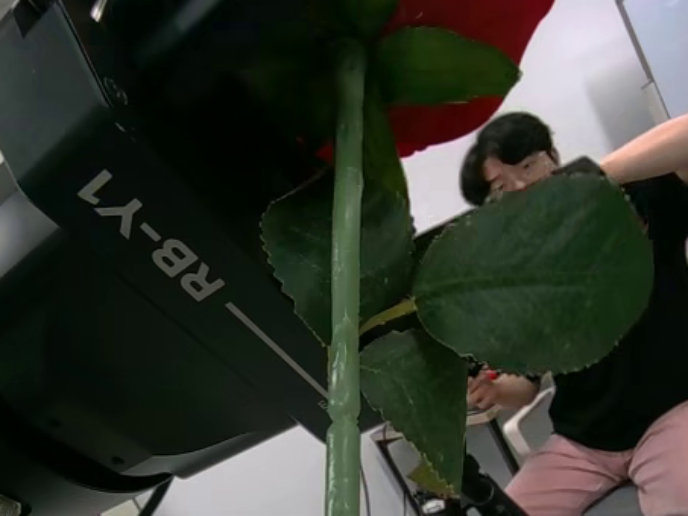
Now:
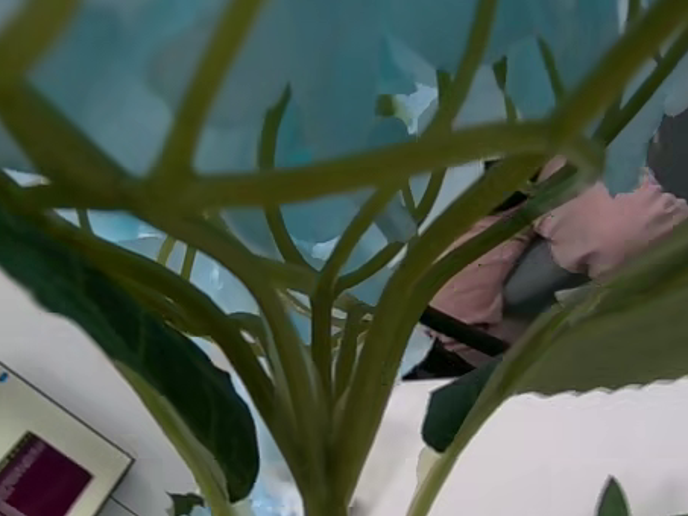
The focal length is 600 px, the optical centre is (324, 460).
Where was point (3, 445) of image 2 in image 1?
hidden
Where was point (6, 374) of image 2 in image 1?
hidden
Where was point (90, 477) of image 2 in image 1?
out of view
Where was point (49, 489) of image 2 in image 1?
out of view
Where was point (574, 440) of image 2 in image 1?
out of view
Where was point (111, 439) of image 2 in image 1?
out of view
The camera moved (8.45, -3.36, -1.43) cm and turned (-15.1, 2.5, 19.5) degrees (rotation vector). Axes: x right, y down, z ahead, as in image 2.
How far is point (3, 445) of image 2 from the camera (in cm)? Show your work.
Match in image 1: hidden, so can't triangulate
Depth ~ 207.0 cm
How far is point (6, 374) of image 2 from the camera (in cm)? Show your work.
Match in image 1: hidden, so can't triangulate
Depth ~ 210.8 cm
